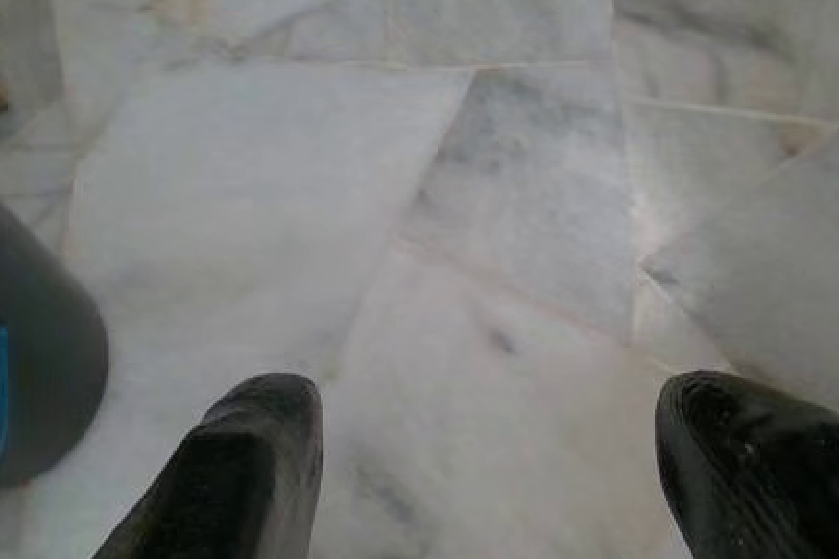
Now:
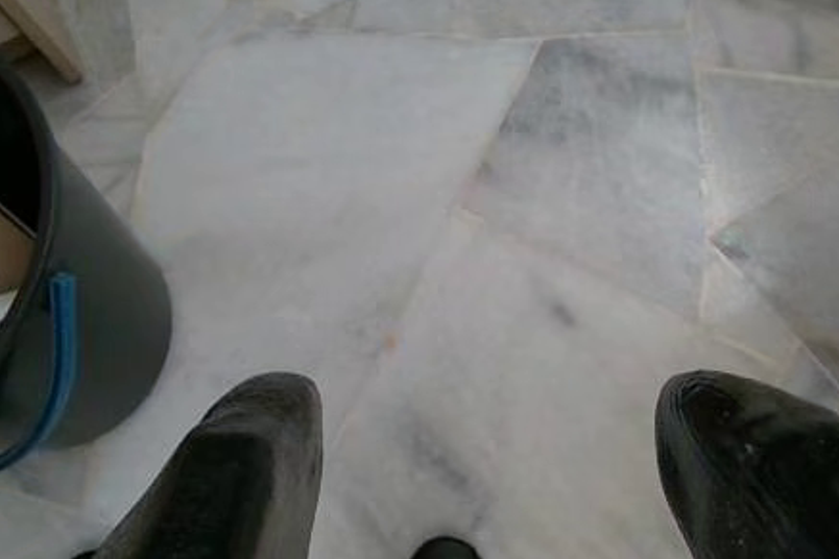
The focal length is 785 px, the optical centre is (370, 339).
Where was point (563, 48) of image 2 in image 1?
[496, 78]
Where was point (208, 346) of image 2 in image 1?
[146, 382]
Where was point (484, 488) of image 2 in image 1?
[430, 517]
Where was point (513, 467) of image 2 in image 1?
[457, 495]
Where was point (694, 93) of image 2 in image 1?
[622, 123]
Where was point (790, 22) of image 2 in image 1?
[710, 54]
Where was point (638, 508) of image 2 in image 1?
[579, 531]
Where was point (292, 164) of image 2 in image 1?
[229, 194]
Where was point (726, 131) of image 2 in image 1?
[654, 160]
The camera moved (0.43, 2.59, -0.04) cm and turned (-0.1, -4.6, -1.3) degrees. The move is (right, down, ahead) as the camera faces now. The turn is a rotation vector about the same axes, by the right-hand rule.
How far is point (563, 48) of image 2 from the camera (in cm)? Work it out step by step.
In image 1: (496, 78)
Lens distortion: small
With the camera's turn undone = (496, 78) rotated by (0.1, 4.6, 1.3) degrees = (568, 76)
Parallax in y = 76 - 48 = 28 px
Pixels from centre = 76 - 339 = -263 px
Depth = (focal length * move down - pixels from centre * move ahead) / parallax = (785 * 2.59 - (-263) * (-0.04)) / 28 = (2033.15 - 10.52) / 28 = 2022.63 / 28 = 72.2 cm
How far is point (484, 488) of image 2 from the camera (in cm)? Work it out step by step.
In image 1: (430, 517)
Lens distortion: small
With the camera's turn undone = (430, 517) rotated by (0.1, 4.6, 1.3) degrees = (490, 519)
Parallax in y = 519 - 488 = 31 px
Pixels from centre = 519 - 339 = 180 px
Depth = (focal length * move down - pixels from centre * move ahead) / parallax = (785 * 2.59 - 180 * (-0.04)) / 31 = (2033.15 - (-7.2)) / 31 = 2040.35 / 31 = 65.8 cm
